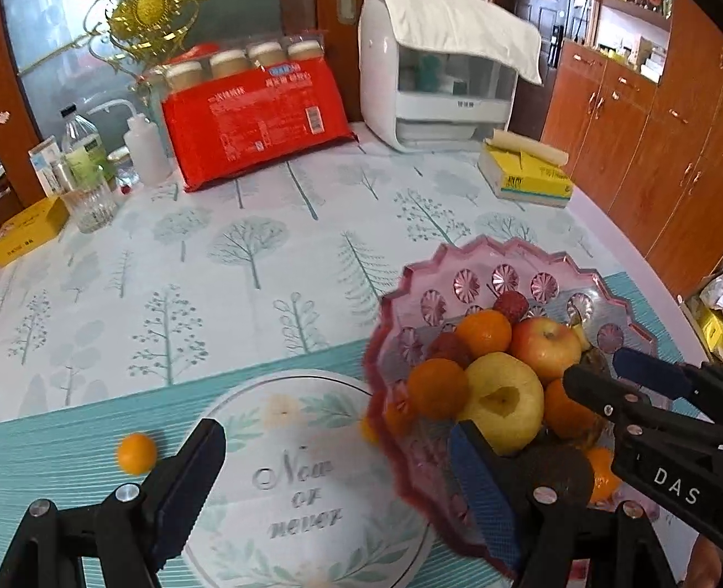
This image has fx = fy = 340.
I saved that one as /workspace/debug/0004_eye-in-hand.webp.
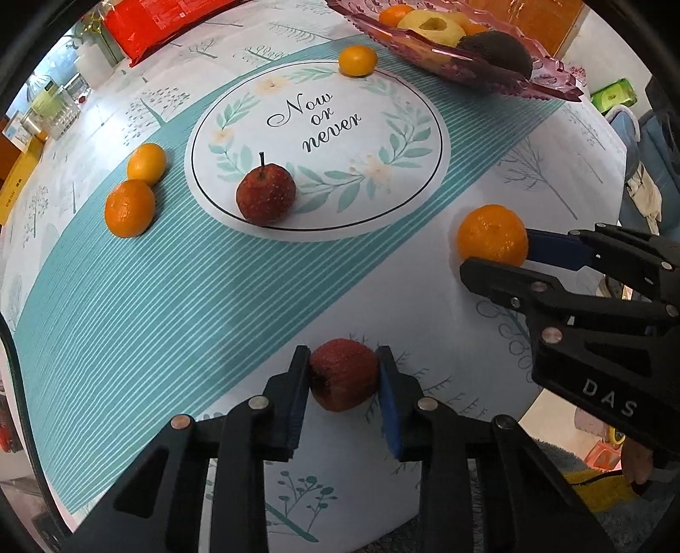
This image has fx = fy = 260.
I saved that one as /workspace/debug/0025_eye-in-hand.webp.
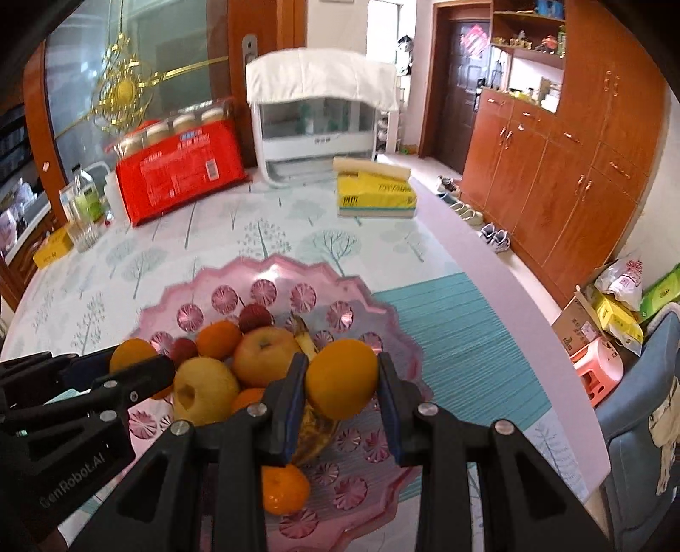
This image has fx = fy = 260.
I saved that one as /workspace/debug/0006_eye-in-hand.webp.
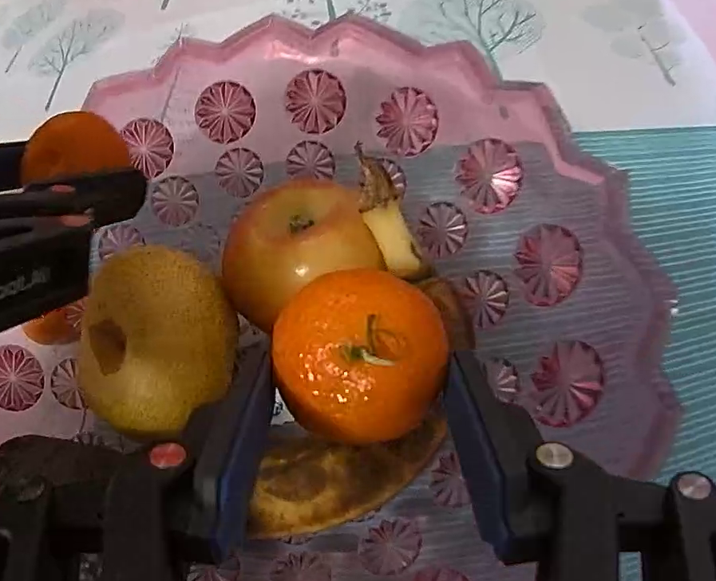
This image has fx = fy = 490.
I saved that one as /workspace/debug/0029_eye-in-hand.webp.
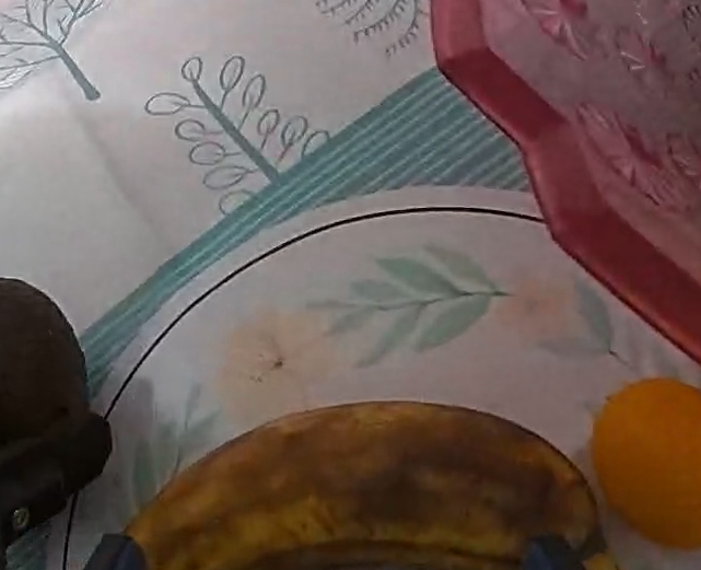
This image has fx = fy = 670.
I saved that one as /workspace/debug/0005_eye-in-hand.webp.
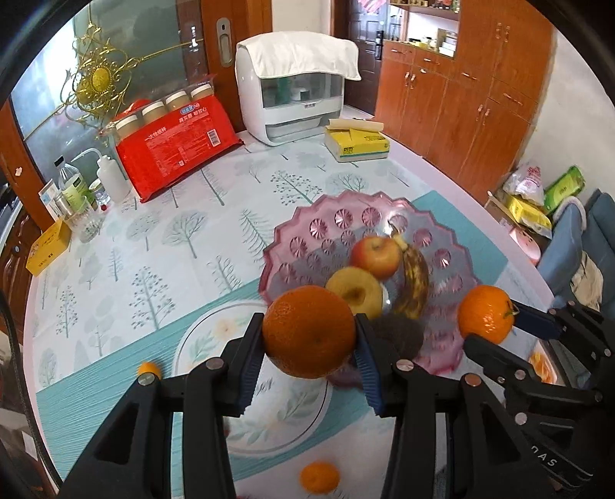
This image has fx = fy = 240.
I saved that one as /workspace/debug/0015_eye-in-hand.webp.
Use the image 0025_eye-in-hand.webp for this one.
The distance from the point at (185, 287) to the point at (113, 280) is 0.071m.
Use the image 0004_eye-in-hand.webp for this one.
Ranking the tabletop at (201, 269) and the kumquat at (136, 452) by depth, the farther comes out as the tabletop.
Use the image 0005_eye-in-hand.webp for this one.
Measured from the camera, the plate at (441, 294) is 0.166m away.
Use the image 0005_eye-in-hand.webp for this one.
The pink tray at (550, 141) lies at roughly 0.096m from the camera.
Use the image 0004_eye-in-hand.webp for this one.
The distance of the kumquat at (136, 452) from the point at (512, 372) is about 0.276m.
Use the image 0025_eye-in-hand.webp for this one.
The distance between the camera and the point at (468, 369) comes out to 0.127m.
